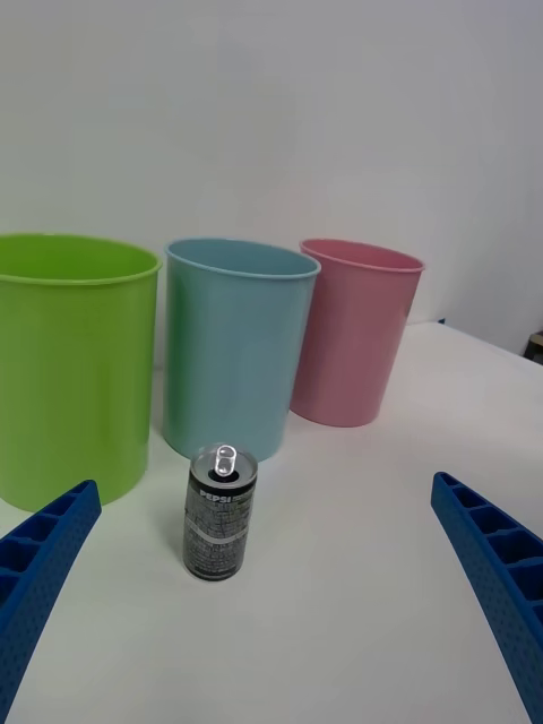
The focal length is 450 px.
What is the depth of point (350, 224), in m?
0.792
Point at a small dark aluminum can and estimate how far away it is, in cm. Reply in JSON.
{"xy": [221, 514], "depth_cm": 33.0}
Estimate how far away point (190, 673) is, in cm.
29.4
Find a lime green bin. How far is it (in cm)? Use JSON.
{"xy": [70, 363], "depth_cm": 34.5}
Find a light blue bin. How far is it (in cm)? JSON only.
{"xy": [236, 342], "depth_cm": 43.6}
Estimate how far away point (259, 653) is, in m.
0.312
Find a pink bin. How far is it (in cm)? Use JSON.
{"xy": [354, 327], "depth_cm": 54.6}
